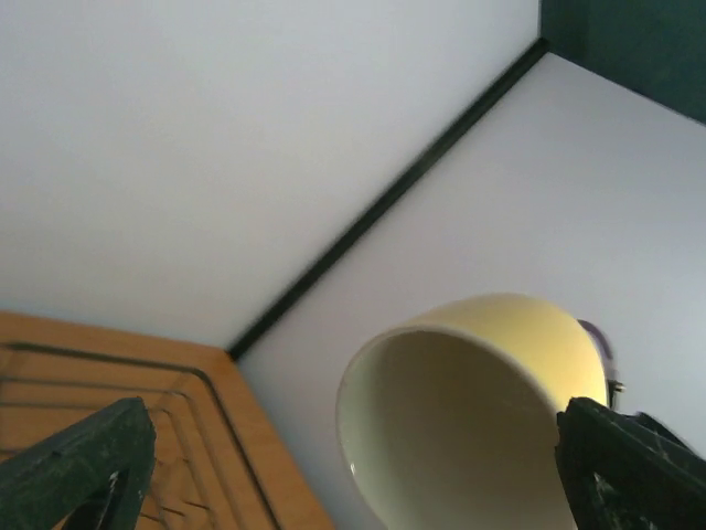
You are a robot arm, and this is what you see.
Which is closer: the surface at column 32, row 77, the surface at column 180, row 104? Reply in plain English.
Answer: The surface at column 32, row 77 is closer to the camera.
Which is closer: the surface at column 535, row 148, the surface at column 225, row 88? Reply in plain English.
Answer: The surface at column 225, row 88 is closer to the camera.
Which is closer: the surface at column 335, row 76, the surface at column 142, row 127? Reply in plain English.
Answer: The surface at column 142, row 127 is closer to the camera.
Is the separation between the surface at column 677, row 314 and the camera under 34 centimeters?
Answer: no
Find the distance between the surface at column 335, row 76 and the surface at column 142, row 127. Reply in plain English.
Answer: My estimate is 28.7 centimeters.
